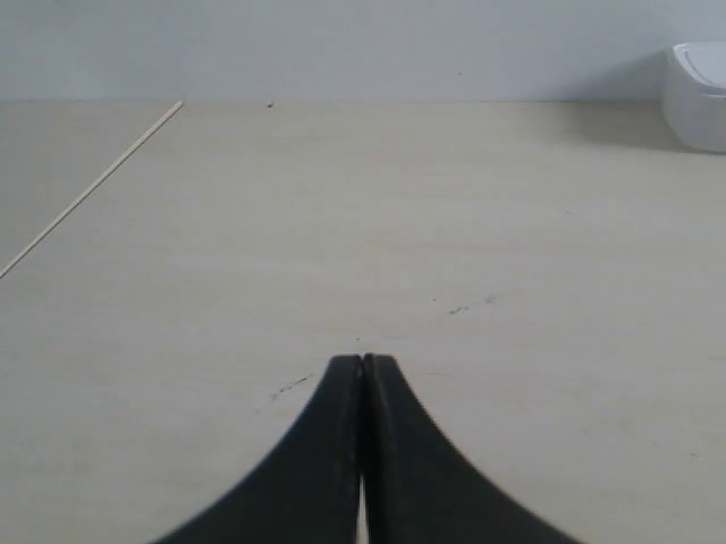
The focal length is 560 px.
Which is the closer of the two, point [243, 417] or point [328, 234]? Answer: Point [243, 417].
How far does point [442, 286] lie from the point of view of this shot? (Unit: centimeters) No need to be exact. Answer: Around 40 cm.
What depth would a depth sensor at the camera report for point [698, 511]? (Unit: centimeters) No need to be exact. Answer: Around 26 cm.
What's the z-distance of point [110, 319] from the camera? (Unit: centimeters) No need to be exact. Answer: Around 40 cm.
